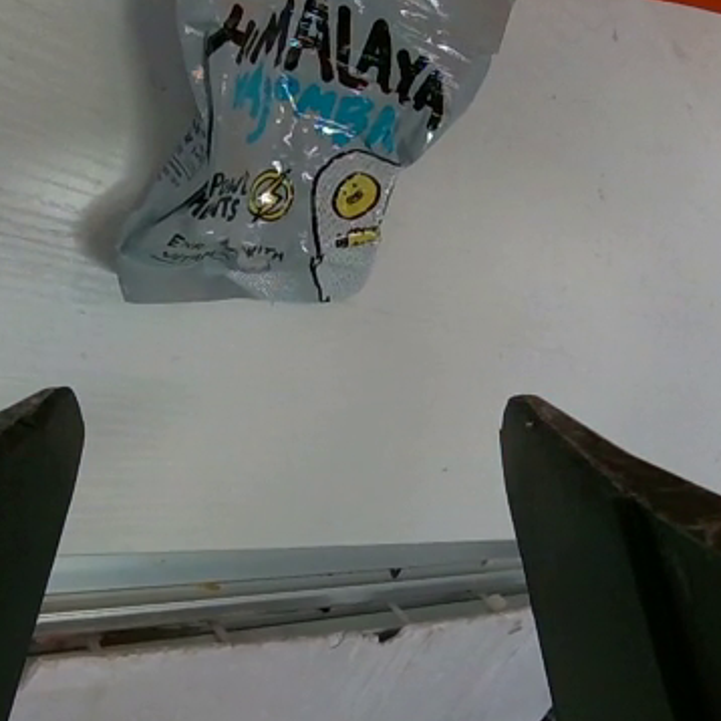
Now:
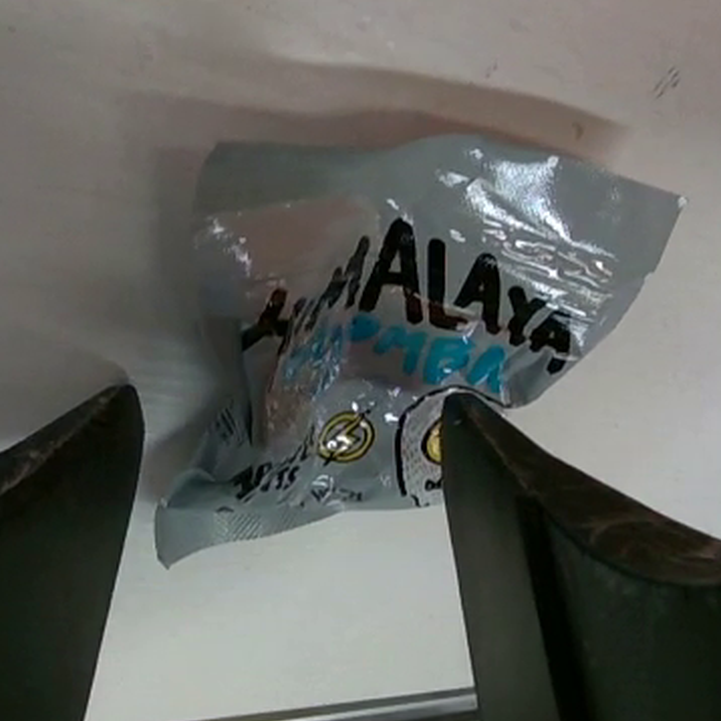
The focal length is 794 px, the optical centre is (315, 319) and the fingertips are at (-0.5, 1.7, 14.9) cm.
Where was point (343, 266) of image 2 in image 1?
[277, 14]
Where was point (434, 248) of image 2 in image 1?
[342, 14]
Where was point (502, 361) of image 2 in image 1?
[393, 122]
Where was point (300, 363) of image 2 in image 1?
[245, 94]
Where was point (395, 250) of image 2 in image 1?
[312, 16]
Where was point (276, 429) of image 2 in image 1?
[226, 148]
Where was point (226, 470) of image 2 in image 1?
[179, 198]
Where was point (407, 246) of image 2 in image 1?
[322, 12]
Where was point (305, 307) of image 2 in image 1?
[253, 33]
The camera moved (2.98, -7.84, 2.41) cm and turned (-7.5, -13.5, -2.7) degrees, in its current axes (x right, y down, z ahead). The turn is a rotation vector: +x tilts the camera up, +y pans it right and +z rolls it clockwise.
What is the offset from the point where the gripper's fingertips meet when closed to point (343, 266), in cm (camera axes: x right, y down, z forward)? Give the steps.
In image 1: (277, 14)
Lens distortion: small
With the camera's turn undone = (277, 14) rotated by (7.5, 13.5, 2.7) degrees = (488, -117)
Disparity in y = -117 - 266 = -383 px
Pixels from centre = -117 - 319 = -436 px
Depth = (focal length * move down - pixels from centre * move ahead) / disparity = (794 * (-7.84) - (-436) * 2.41) / (-383) = (-6224.96 - (-1050.76)) / (-383) = -5174.2 / (-383) = 13.5 cm
Right of the camera = (x - centre x) * depth / focal length = (343 - 315) * 13.5 / 794 = 0.5 cm
Down from the camera = (y - centre y) * depth / focal length = (266 - 319) * 13.5 / 794 = -0.9 cm
Offset = (right, down, depth) - fingertips = (0.5, -0.9, 13.5) - (-0.5, 1.7, 14.9) = (1.0, -2.6, -1.4) cm
Would the fingertips close on that exact spot? no
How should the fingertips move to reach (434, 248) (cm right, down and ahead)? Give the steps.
In image 1: (342, 14)
Lens distortion: small
With the camera's turn undone = (342, 14) rotated by (7.5, 13.5, 2.7) degrees = (562, -122)
Disparity in y = -122 - 248 = -370 px
Pixels from centre = -122 - 319 = -441 px
Depth = (focal length * move down - pixels from centre * move ahead) / disparity = (794 * (-7.84) - (-441) * 2.41) / (-370) = (-6224.96 - (-1062.81)) / (-370) = -5162.15 / (-370) = 14.0 cm
Right of the camera = (x - centre x) * depth / focal length = (434 - 315) * 14.0 / 794 = 2.1 cm
Down from the camera = (y - centre y) * depth / focal length = (248 - 319) * 14.0 / 794 = -1.3 cm
Offset = (right, down, depth) - fingertips = (2.1, -1.3, 14.0) - (-0.5, 1.7, 14.9) = (2.6, -3.0, -0.9) cm
Would the fingertips close on that exact spot? no
